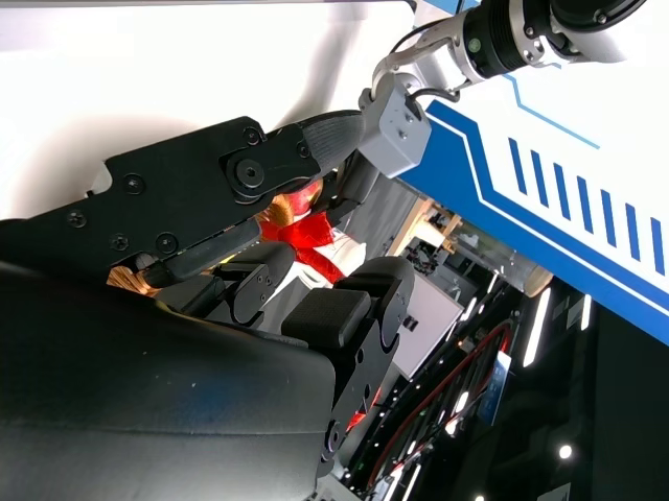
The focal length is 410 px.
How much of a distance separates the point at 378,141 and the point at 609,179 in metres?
0.89

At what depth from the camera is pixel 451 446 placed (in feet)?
16.43

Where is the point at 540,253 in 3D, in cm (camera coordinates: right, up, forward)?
(60.4, 0.1, 122.0)

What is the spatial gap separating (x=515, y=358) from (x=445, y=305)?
12.575 feet

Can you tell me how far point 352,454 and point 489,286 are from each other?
10.225 feet

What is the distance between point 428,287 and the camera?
183.0cm

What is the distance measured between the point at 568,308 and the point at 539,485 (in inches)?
85.08

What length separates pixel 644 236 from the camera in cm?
103.7

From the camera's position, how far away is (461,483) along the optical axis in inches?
174.98

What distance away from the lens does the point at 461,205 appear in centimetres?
129.9

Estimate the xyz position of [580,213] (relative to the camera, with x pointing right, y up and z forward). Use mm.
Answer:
(653, 108, 1099)

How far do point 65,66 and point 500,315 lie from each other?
636.5cm

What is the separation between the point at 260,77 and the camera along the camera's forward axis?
1.165 feet

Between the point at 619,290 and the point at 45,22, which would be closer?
the point at 45,22

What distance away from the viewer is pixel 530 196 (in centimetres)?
114.9

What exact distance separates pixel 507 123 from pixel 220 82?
0.94 metres

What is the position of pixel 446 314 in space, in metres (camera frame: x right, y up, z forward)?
(0.465, -0.261, 1.757)

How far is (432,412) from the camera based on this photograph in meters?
5.63

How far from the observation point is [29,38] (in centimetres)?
18.6

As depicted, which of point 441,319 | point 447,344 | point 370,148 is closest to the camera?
point 370,148

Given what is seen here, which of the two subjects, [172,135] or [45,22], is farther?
[172,135]

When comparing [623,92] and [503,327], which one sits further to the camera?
[503,327]

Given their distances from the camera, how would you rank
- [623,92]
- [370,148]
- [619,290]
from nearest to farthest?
[370,148]
[623,92]
[619,290]
